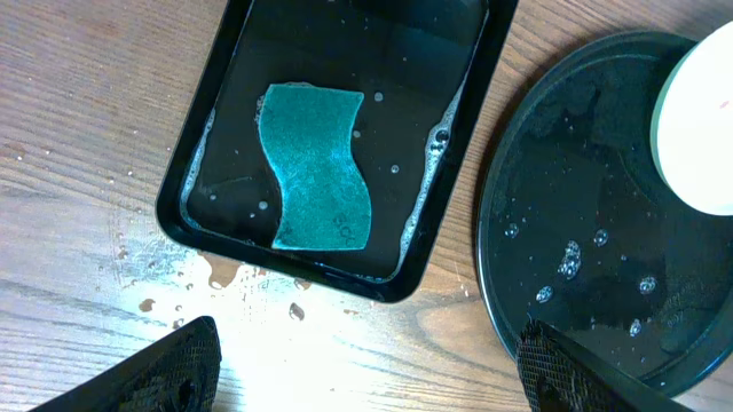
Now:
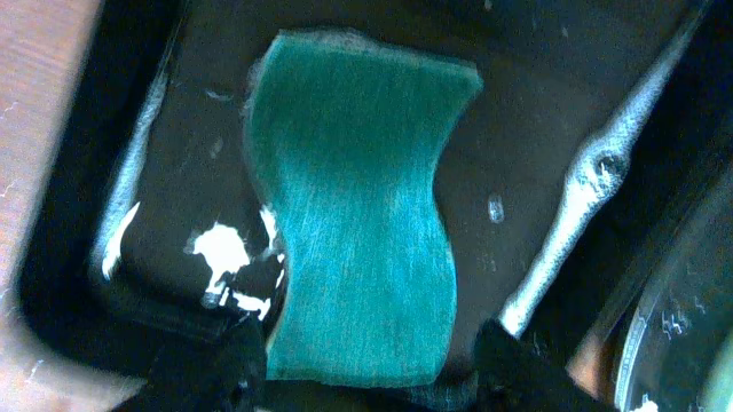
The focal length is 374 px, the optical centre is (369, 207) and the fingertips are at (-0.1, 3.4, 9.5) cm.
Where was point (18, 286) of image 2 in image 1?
[156, 207]
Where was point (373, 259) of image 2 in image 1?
[326, 189]
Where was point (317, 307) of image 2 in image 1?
[298, 210]
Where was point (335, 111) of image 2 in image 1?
[299, 114]
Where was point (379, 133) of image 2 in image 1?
[320, 123]
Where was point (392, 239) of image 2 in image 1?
[332, 175]
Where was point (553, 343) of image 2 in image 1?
[429, 228]
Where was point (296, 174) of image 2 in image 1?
[283, 145]
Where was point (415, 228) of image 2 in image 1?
[343, 170]
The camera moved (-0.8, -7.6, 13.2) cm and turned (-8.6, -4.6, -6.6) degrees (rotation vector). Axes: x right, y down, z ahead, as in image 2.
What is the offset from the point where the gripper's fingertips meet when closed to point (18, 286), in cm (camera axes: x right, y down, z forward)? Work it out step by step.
Same point in image 1: (156, 207)
Lens distortion: small
Without the rotation = (156, 207) rotated by (8.6, 4.6, 6.6) degrees = (196, 129)
Disparity in x = 196 - 18 = 178 px
Pixels from centre = 196 - 369 = -173 px
Depth = (focal length * move right - pixels from centre * move ahead) / disparity = (374 * (-0.8) - (-173) * 13.2) / 178 = (-299.2 - (-2283.6)) / 178 = 1984.4 / 178 = 11.1 cm
Right of the camera ≈ -10.6 cm
Down from the camera ≈ 2.4 cm
Offset = (right, down, depth) - fingertips = (-10.6, 2.4, 11.1) - (-0.1, 3.4, 9.5) = (-10.5, -1.0, 1.6) cm
Between the fingers? no
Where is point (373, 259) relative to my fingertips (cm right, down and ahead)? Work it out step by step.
Same point in image 1: (326, 189)
Lens distortion: small
Without the rotation = (326, 189) rotated by (8.6, 4.6, 6.6) degrees = (361, 129)
Disparity in y = 129 - 259 = -130 px
Pixels from centre = 129 - 207 = -78 px
Depth = (focal length * move down - pixels from centre * move ahead) / disparity = (374 * (-7.6) - (-78) * 13.2) / (-130) = (-2842.4 - (-1029.6)) / (-130) = -1812.8 / (-130) = 13.9 cm
Right of the camera = (x - centre x) * depth / focal length = (373 - 369) * 13.9 / 374 = 0.1 cm
Down from the camera = (y - centre y) * depth / focal length = (259 - 207) * 13.9 / 374 = 1.9 cm
Offset = (right, down, depth) - fingertips = (0.1, 1.9, 13.9) - (-0.1, 3.4, 9.5) = (0.2, -1.5, 4.4) cm
Between the fingers? no
